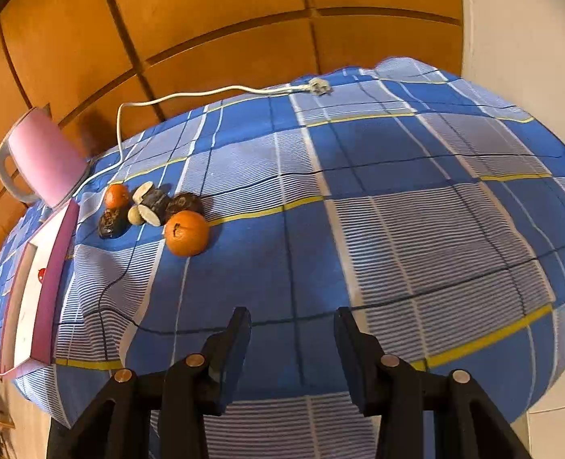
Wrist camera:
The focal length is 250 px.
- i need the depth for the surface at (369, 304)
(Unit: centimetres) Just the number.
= 14.9
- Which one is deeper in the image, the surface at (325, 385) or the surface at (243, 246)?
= surface at (243, 246)
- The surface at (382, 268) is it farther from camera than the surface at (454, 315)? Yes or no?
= yes
